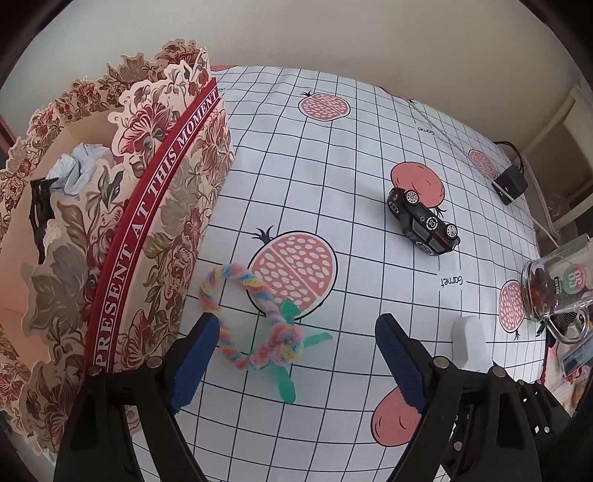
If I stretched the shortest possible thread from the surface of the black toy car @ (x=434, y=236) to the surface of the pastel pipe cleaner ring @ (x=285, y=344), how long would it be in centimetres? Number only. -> 9.8
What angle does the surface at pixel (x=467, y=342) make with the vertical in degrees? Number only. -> 89
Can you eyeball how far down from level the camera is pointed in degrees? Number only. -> 67
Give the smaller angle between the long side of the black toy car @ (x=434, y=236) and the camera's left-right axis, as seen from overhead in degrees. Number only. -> 39
